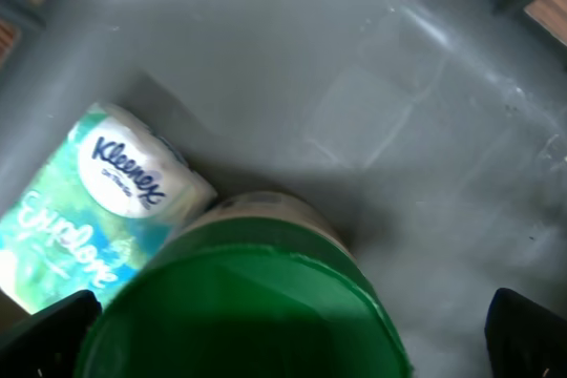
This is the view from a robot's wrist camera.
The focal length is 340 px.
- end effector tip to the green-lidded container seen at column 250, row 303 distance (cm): 3.2
